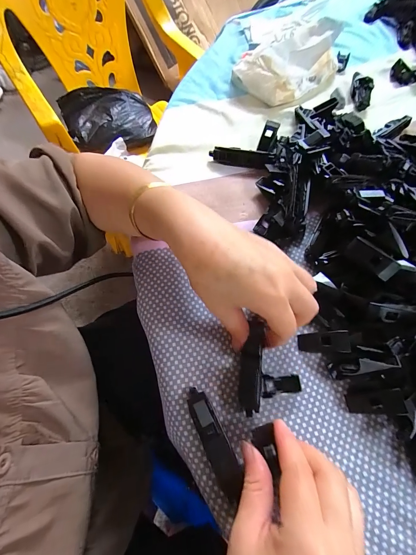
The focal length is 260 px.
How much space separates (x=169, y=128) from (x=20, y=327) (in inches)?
11.54

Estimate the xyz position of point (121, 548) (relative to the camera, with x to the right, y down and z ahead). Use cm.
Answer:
(-9.6, 30.2, 29.2)

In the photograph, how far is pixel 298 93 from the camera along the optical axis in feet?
1.24

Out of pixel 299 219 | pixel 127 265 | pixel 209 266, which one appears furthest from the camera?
pixel 127 265

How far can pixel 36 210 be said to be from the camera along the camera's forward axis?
9.27 inches

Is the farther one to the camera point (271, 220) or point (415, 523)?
point (271, 220)

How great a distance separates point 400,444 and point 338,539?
107mm

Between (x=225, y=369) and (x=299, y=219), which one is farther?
(x=299, y=219)

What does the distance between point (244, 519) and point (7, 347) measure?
202 mm

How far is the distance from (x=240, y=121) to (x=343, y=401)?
1.165 ft

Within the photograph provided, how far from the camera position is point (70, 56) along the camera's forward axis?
96.2 centimetres

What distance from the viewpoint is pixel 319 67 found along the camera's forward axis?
0.39 meters

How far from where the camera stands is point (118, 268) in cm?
123.9

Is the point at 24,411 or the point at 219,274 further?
the point at 24,411

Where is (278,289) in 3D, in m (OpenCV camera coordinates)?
(0.049, 0.008, 0.180)

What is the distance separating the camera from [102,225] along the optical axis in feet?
0.95

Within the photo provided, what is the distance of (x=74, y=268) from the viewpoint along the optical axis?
116.9 centimetres

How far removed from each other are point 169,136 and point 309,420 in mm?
355

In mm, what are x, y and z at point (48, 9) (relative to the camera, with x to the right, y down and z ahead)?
(-525, -880, 861)

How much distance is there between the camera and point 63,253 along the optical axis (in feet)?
0.85

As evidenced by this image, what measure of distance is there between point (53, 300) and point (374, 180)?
0.31 metres

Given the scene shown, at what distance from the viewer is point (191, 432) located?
0.21 m

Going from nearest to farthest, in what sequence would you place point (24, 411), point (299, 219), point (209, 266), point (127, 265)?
point (209, 266) → point (24, 411) → point (299, 219) → point (127, 265)
